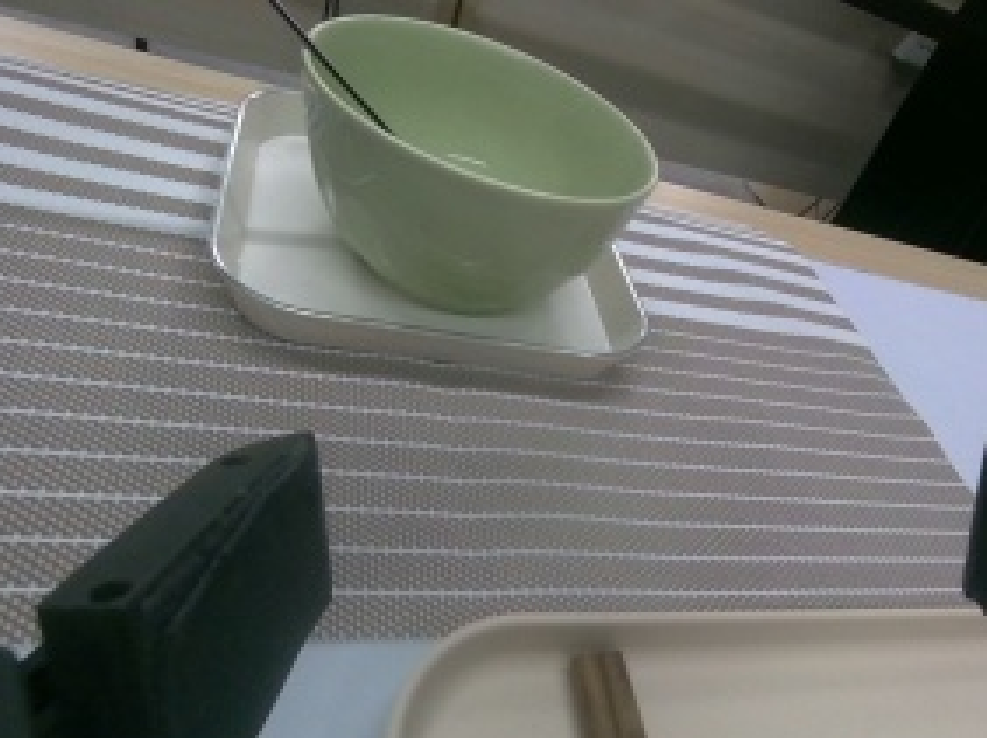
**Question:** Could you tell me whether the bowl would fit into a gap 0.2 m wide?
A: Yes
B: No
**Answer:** A

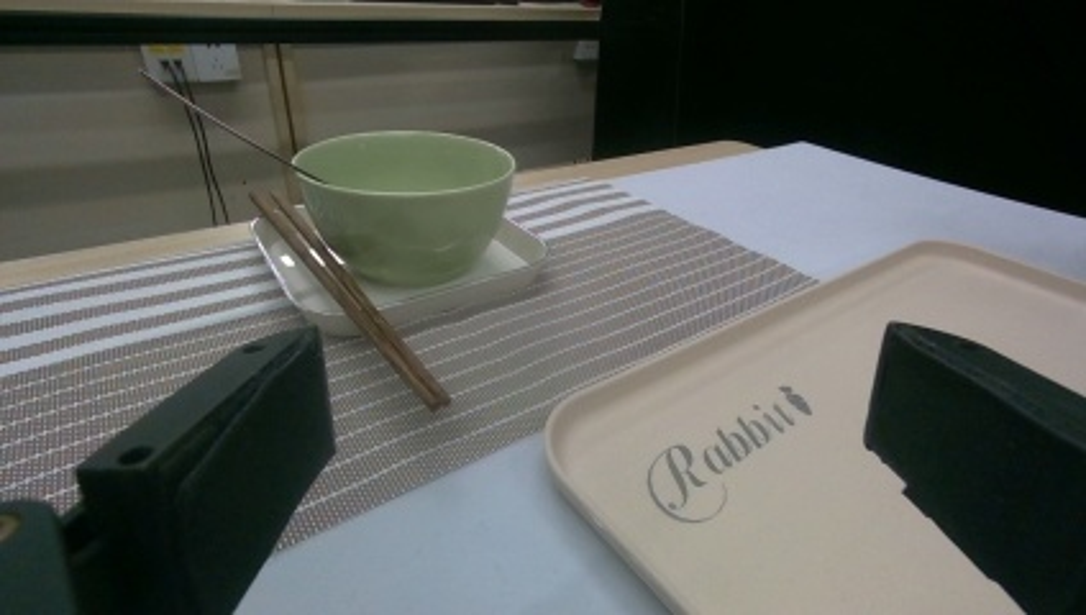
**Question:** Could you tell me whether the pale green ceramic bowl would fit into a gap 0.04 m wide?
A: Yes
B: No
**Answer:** B

